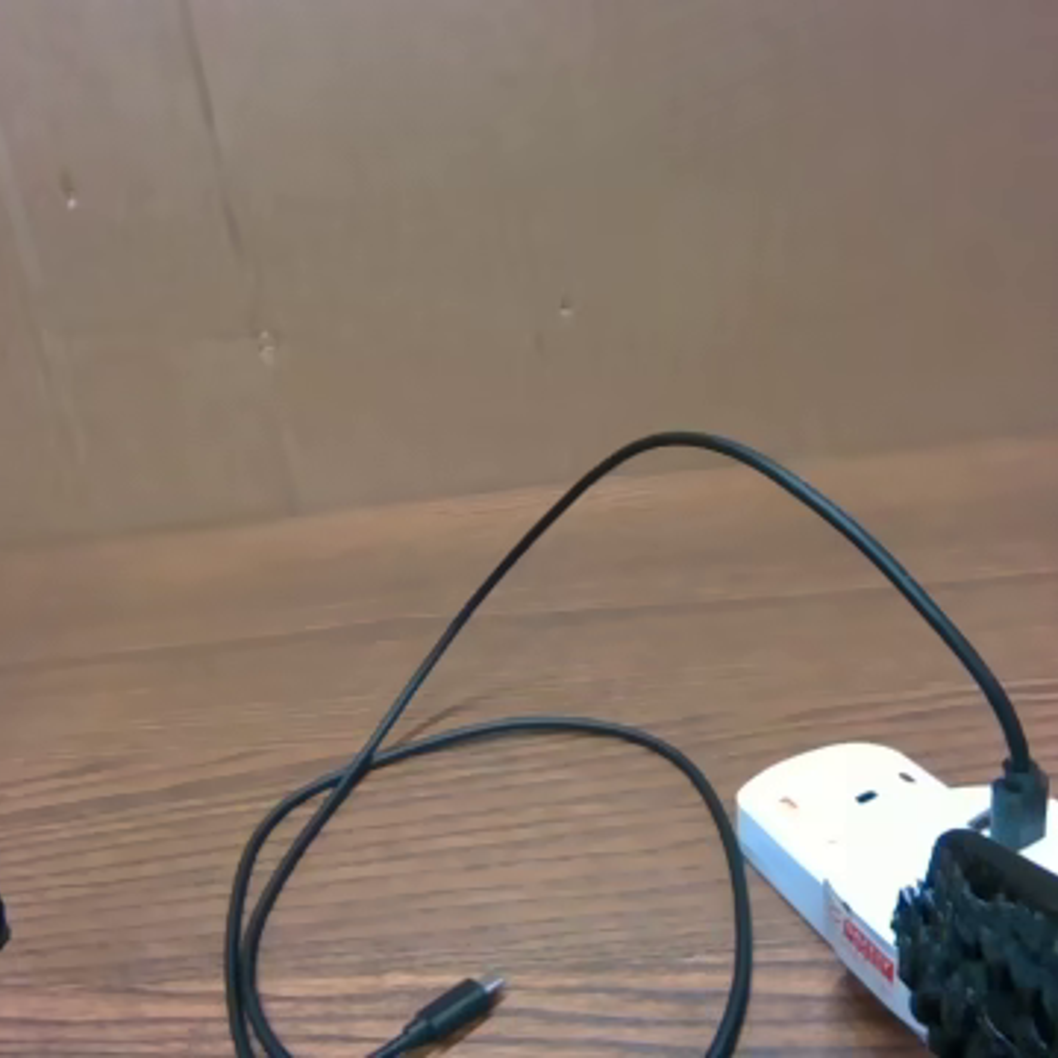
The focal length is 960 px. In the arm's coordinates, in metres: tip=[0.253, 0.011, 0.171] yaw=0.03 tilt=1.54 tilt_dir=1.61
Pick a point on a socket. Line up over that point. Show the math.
Socket: pixel (856, 839)
Where the gripper would land: below the image
Offset right in the image: about 0.099 m
Offset up in the image: about 0.150 m
Image right, in the arm's axes = (cos(yaw), sin(yaw)) = (cos(0.03), sin(0.03)) = (1.000, 0.030)
Image up, in the arm's axes = (-sin(yaw), cos(yaw)) = (-0.030, 1.000)
Move = offset right * image right + offset up * image up = 0.099 * (1.000, 0.030) + 0.150 * (-0.030, 1.000) = (0.095, 0.153) m
Goal = tip + move = (0.253, 0.011) + (0.095, 0.153) = (0.348, 0.164) m
Length of the move = sqrt(0.095^2 + 0.153^2) = 0.180 m
Lined up before the move (within 0.02 m)? 0.180 >= 0.02, so no
